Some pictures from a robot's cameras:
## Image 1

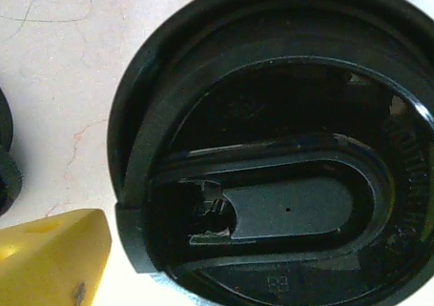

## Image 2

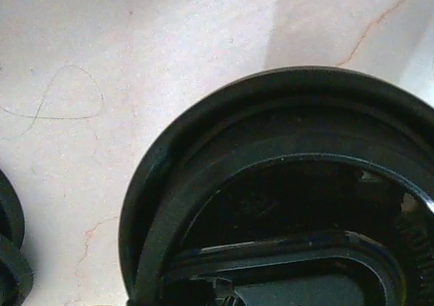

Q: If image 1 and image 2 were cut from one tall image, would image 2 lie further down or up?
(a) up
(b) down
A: a
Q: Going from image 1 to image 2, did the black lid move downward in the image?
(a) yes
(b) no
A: a
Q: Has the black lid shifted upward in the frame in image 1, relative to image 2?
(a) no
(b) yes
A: b
